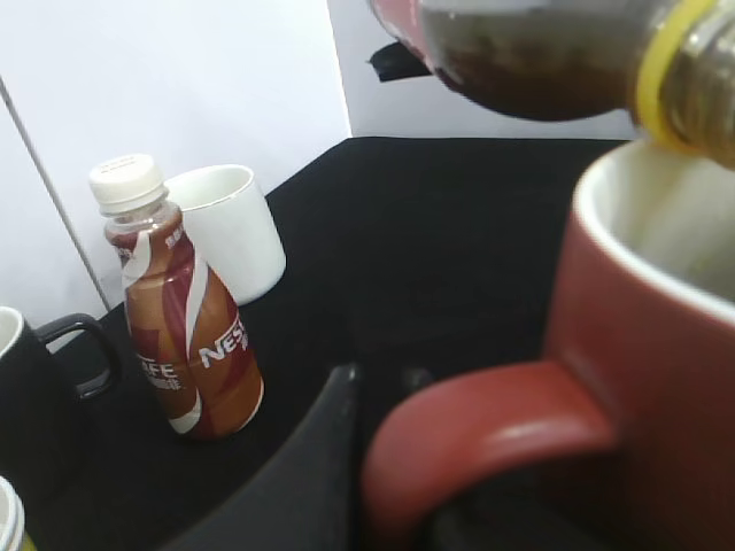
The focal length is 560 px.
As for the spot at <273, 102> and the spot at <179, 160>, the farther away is the spot at <273, 102>.
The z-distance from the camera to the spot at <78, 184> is 43.7 centimeters.
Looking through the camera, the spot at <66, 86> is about 42.1 centimeters away.
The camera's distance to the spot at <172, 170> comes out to 51.2 centimeters.
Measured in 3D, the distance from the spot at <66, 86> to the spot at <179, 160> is 11.5 centimeters.
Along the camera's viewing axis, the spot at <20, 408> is 29.5 centimeters out.
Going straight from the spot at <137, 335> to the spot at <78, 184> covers 19.9 centimeters.
